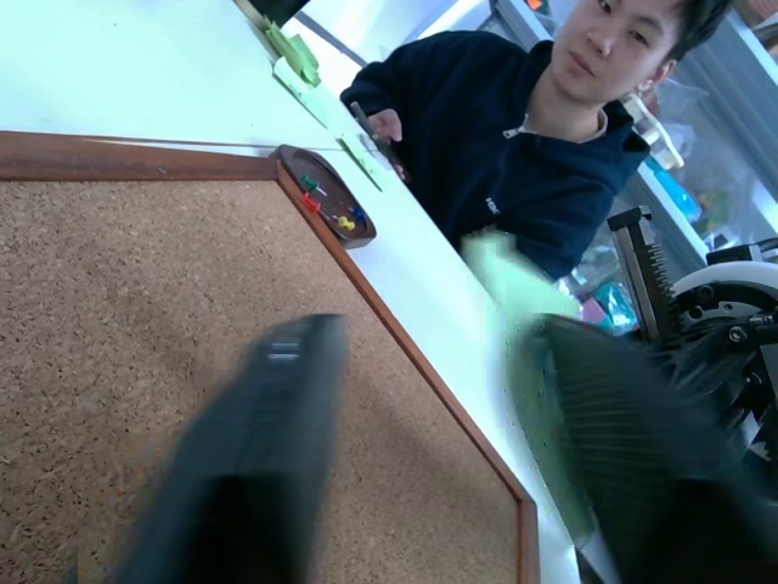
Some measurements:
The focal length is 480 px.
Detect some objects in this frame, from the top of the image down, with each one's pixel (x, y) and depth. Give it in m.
- green paper: [298, 55]; 0.546 m
- brown wooden tray: [299, 163]; 0.376 m
- green paper: [372, 168]; 0.605 m
- cork board: [124, 305]; 0.156 m

